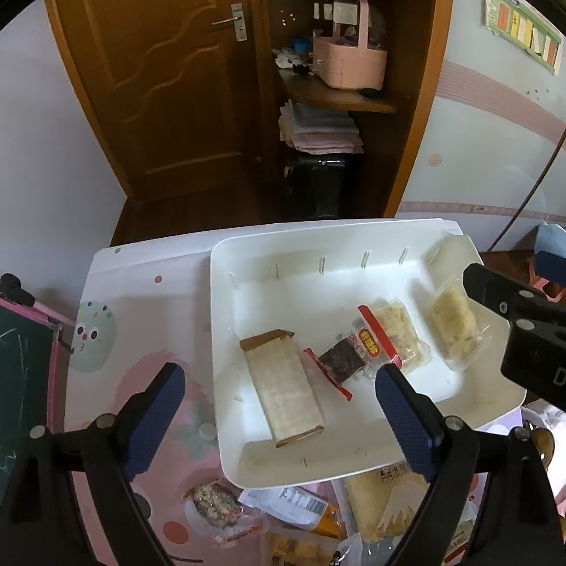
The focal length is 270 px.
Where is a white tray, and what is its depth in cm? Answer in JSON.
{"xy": [231, 261], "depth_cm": 30.1}
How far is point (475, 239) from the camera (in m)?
1.031
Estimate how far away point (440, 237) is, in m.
0.309
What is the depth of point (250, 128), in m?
1.125
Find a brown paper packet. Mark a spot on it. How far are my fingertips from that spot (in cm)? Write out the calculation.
Where the fingertips would meet: at (276, 365), depth ~ 13.1 cm
Brown paper packet: at (283, 392), depth ~ 27.4 cm
Ahead = object depth - fingertip depth = 27.4 - 13.1 = 14.3 cm
Right of the fingertips ~ 0.7 cm
Down from the fingertips ~ 6.9 cm
Straight-line distance = sqrt(ahead**2 + right**2 + down**2) = sqrt(14.3**2 + 0.7**2 + 6.9**2) = 15.9 cm
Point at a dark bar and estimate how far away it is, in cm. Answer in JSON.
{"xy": [339, 358], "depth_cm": 27.6}
